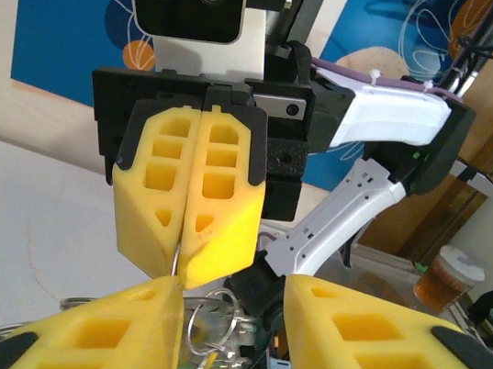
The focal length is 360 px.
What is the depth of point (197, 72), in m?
0.177
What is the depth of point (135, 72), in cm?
15.7
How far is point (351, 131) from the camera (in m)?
0.326
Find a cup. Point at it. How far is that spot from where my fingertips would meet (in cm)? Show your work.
Where the fingertips would meet: at (233, 292), depth ≈ 9.4 cm
Cup: at (453, 273), depth ≈ 72.4 cm
Forward = object depth − fingertip depth = 72.4 − 9.4 = 63.0 cm
Right of the fingertips ≈ 45.8 cm
Down from the fingertips ≈ 19.8 cm
Distance = √(forward² + right² + down²) = √(63.0² + 45.8² + 19.8²) = 80.4 cm
